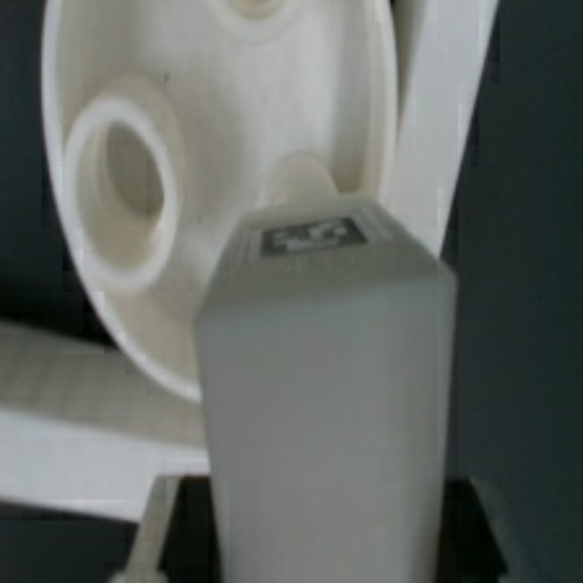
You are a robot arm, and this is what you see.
Query: How far into the scene is the surface at (92,27), counting from the camera, in cm?
Result: about 13.4 cm
Query: Give the depth of the surface at (32,360) relative to the camera. (in cm)
Result: about 15.0 cm
Query: Estimate the distance that separates the surface at (560,441) and the surface at (162,298). (in cm)
Result: about 18.7 cm
Query: Pick the nearer of the surface at (560,441) and the surface at (162,298).
Result: the surface at (162,298)
